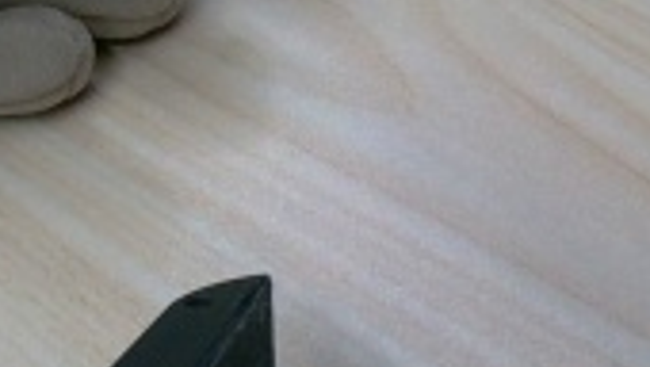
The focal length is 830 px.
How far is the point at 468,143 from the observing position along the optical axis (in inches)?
5.21

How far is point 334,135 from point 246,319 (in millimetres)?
59

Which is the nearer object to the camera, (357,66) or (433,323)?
(433,323)

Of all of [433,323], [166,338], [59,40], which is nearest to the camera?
[166,338]

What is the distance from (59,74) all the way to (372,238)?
5.7cm

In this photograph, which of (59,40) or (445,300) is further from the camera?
(59,40)

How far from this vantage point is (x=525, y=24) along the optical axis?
0.146 meters

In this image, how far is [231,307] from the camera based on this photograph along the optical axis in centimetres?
8.3

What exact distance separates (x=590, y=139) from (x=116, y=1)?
0.267ft

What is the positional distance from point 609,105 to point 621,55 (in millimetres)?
11

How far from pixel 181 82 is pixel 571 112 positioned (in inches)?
2.57

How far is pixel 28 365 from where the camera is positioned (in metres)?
0.119

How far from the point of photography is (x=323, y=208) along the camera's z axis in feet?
0.422

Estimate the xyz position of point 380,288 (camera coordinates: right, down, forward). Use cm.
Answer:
(0.8, 1.5, 11.9)

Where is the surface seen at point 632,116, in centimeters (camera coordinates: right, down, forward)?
(5.0, -1.1, 13.2)

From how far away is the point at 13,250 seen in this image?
131mm

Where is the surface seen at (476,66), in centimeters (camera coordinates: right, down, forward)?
(2.6, -2.0, 14.2)

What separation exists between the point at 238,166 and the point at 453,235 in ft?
0.118

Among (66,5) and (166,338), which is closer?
(166,338)

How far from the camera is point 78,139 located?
0.468 ft

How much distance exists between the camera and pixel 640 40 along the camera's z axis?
0.463 feet

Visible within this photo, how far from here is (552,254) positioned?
0.119m

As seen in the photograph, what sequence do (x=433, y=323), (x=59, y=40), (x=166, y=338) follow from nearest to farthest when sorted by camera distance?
(x=166, y=338)
(x=433, y=323)
(x=59, y=40)
